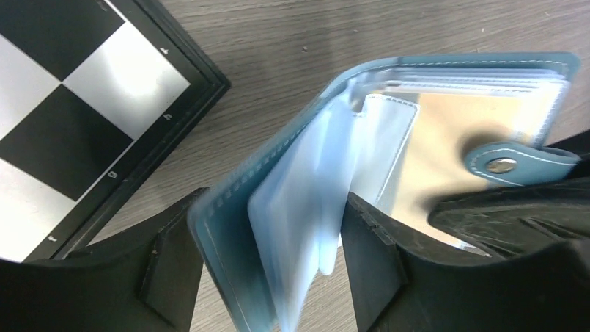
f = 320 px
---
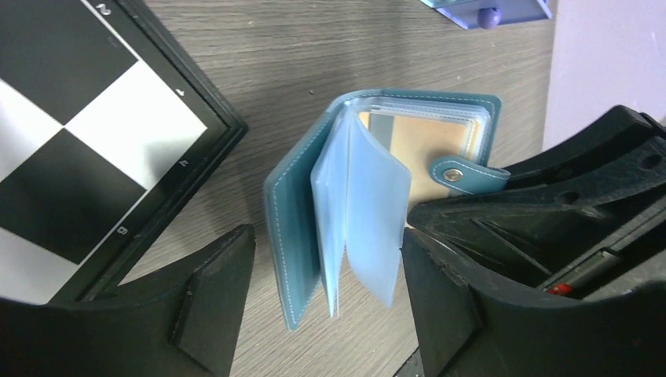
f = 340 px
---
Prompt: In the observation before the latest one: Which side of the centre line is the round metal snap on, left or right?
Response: right

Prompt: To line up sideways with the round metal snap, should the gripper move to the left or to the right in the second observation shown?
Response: right

